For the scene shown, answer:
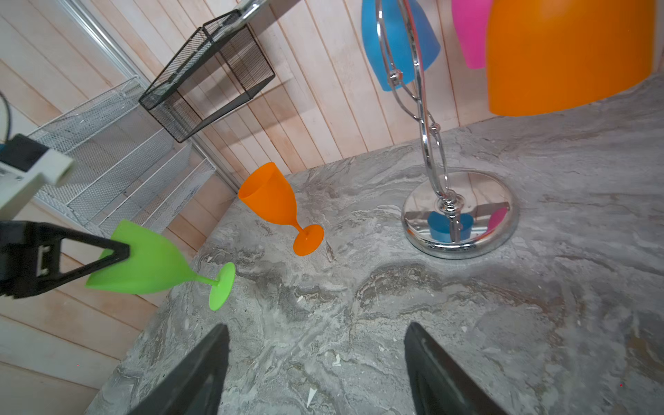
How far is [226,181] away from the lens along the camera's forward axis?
0.92 meters

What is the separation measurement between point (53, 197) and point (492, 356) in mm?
837

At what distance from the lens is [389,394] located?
0.25 m

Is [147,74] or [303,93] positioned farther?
[147,74]

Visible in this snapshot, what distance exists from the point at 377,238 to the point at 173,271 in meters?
0.31

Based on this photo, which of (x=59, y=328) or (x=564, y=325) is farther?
(x=59, y=328)

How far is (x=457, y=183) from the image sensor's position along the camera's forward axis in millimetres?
353

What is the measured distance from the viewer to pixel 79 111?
0.53 m

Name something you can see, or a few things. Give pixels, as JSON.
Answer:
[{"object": "green wine glass", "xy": [144, 265]}]

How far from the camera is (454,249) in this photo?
301 millimetres

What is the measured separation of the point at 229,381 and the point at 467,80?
2.132 feet

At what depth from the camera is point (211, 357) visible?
7.8 centimetres

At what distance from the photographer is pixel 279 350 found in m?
0.35

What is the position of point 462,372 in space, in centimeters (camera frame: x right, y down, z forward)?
(4.2, 4.5, 6.6)

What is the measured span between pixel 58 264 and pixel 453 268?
0.45 m

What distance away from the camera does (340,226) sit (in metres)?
0.47

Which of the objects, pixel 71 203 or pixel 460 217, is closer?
pixel 460 217

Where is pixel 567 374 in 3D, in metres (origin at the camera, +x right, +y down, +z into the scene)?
(0.213, 0.135, 0.196)
